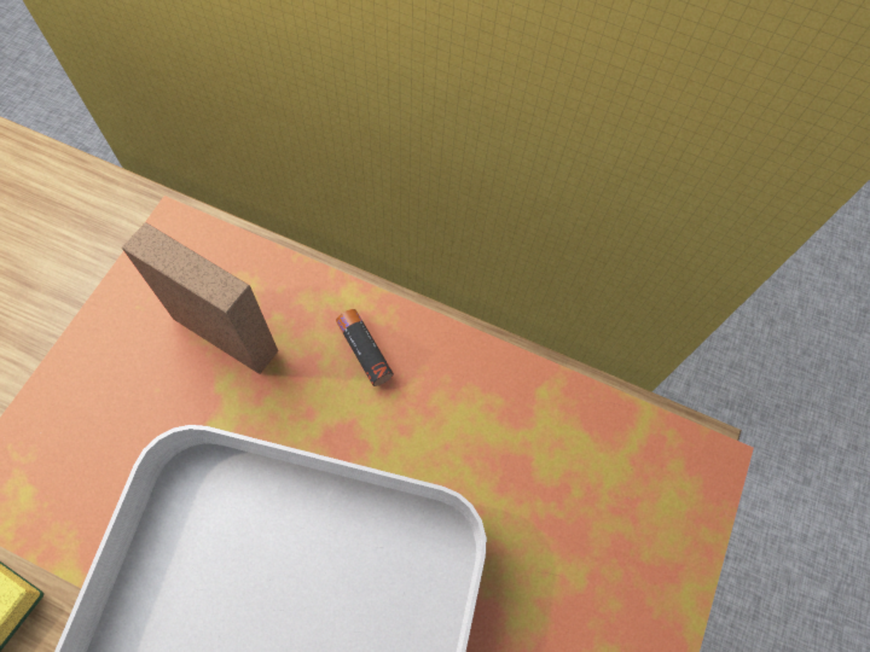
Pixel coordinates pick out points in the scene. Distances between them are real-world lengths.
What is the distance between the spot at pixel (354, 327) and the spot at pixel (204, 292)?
15cm
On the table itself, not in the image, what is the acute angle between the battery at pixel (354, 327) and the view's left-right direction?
60°
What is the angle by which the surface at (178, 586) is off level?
0°
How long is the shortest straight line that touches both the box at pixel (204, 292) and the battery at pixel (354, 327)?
6cm
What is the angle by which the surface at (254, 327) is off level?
90°
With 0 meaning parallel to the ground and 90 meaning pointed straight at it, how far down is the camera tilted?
66°
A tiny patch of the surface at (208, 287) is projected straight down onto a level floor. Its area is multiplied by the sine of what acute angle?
90°
